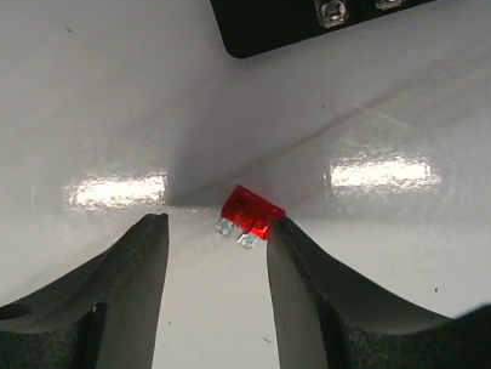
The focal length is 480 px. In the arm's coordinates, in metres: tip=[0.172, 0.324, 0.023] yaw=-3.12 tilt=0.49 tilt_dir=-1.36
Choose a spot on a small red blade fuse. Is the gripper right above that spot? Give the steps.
Small red blade fuse: pixel (249, 214)
Going straight down, the gripper lands at: (213, 210)
Offset right in the picture ≈ 0.012 m
Offset up in the picture ≈ 0.001 m
Picture right, in the arm's axes = (cos(yaw), sin(yaw)) = (cos(-3.12), sin(-3.12)) = (-1.000, -0.022)
Picture up, in the arm's axes = (-sin(yaw), cos(yaw)) = (0.022, -1.000)
Move = offset right × picture right + offset up × picture up = 0.012 × (-1.000, -0.022) + 0.001 × (0.022, -1.000) = (-0.012, -0.001) m
Target = tip + move = (0.172, 0.324) + (-0.012, -0.001) = (0.160, 0.323) m
Length of the move = √((-0.012)² + (-0.001)²) = 0.012 m
Lined up (within 0.02 m)? 0.012 < 0.02, so yes
